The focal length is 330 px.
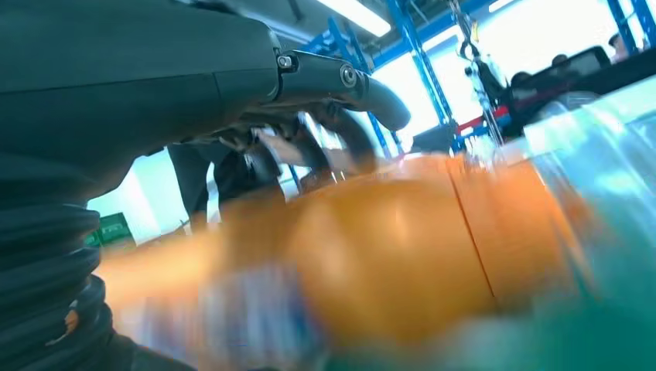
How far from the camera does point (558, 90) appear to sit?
1.76 meters

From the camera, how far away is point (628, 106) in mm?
515
